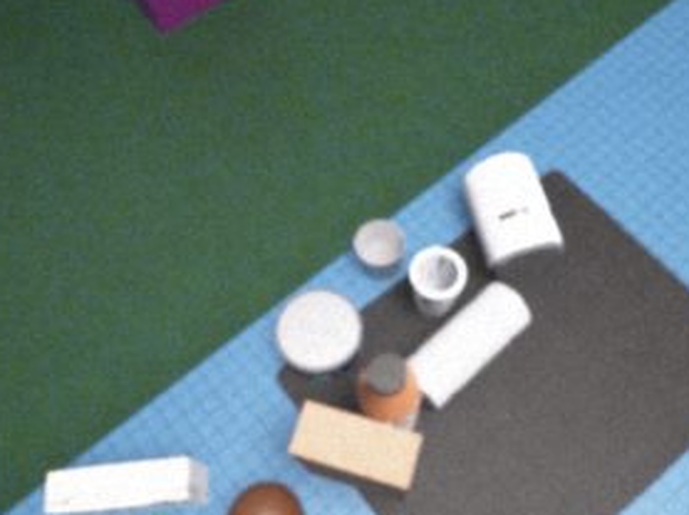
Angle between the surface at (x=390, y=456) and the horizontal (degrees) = 0
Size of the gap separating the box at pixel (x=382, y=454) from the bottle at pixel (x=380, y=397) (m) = 0.007
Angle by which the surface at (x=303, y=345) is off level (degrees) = 0
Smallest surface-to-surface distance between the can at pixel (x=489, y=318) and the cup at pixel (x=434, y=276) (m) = 0.011
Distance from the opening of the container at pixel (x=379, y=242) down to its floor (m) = 0.040
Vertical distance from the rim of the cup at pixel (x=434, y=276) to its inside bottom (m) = 0.072
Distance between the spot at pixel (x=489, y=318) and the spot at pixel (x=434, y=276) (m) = 0.074
